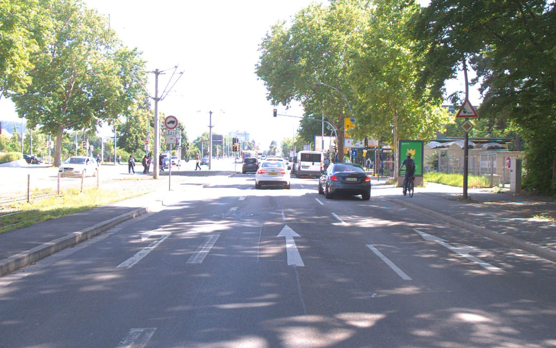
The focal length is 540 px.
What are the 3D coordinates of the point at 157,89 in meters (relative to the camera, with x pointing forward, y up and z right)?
(37.12, 5.50, -8.28)

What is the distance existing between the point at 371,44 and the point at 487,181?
1071 cm

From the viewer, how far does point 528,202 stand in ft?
61.3

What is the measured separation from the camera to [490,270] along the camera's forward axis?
7.79 metres

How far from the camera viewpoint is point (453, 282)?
23.1 ft

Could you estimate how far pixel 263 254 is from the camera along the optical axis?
8800 mm

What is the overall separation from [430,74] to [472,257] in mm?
14011

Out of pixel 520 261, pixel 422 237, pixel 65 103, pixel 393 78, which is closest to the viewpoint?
pixel 520 261

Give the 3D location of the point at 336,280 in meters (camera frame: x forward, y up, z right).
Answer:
(6.89, -1.29, 0.74)

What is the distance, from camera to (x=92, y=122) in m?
59.6

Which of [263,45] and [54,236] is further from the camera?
[263,45]

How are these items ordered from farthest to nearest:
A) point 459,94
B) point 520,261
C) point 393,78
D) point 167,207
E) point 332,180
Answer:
point 393,78 > point 332,180 > point 459,94 > point 167,207 > point 520,261

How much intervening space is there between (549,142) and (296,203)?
34.6 ft

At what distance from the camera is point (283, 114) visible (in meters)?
67.3

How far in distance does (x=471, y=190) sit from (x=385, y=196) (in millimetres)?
5305

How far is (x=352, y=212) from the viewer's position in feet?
52.3

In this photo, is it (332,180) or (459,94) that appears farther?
(332,180)

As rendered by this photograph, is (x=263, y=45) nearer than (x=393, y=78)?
No

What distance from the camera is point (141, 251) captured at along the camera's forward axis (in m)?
9.15

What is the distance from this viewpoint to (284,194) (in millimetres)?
23343

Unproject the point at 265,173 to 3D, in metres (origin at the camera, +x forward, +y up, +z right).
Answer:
(27.27, 0.03, -0.61)

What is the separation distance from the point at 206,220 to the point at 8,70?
2408cm

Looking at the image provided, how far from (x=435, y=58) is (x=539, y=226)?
8.74 metres
